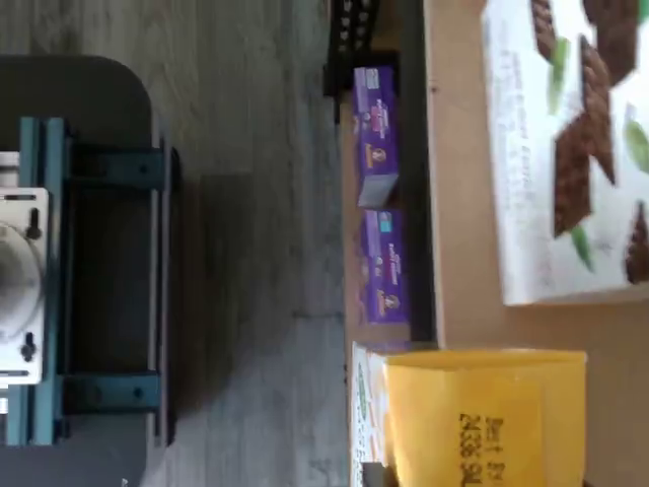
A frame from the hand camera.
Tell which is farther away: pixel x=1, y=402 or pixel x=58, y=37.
pixel x=58, y=37
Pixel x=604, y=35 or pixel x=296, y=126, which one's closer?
pixel x=604, y=35
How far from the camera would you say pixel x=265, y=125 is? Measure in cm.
about 105.0 cm
